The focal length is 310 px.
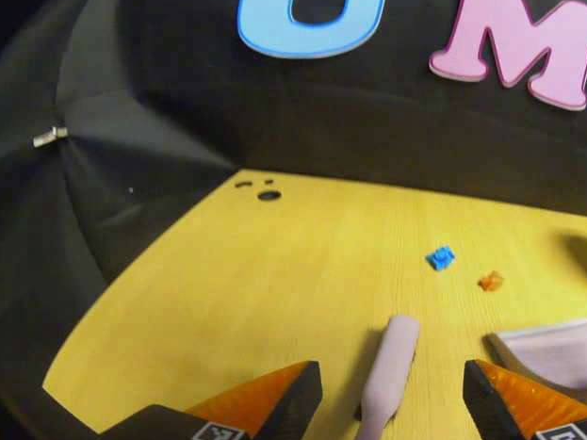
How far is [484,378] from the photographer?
0.331ft

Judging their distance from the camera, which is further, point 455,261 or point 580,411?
point 455,261

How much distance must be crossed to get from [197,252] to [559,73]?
0.828 meters

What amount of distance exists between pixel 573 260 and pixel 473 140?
0.382 metres

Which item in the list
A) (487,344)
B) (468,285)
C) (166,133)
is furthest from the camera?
(166,133)

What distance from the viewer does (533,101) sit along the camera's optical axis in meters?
0.437

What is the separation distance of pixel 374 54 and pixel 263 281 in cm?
52.7

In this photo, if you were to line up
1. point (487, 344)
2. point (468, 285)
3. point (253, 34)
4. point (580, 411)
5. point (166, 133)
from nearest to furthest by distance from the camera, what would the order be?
point (580, 411) → point (487, 344) → point (468, 285) → point (253, 34) → point (166, 133)

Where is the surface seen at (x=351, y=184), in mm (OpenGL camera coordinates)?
(152, 108, -780)

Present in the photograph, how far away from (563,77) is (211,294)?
0.812 m

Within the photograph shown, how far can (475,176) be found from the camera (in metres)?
0.622

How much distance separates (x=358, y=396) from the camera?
275mm

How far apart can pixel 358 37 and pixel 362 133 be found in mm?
252

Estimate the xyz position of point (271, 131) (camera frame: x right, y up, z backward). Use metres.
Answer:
(-0.064, 0.246, -0.723)

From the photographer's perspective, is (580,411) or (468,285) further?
(468,285)

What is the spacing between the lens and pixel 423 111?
56.3cm

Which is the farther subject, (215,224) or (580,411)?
(215,224)

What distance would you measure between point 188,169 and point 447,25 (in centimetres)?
75.8

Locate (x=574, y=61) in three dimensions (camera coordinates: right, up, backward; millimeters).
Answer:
(521, 394, -326)

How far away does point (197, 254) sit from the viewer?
54.1 centimetres

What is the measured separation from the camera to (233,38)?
0.569 metres

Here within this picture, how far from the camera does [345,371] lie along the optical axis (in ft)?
1.015

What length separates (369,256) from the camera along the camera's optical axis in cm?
50.4
